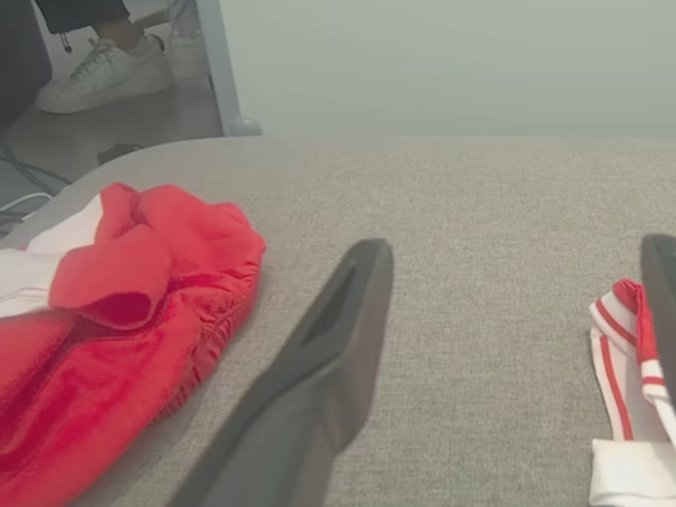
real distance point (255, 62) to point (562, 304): 65.9 centimeters.
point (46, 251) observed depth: 36.4 centimeters.
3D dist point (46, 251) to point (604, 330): 27.8 centimeters.
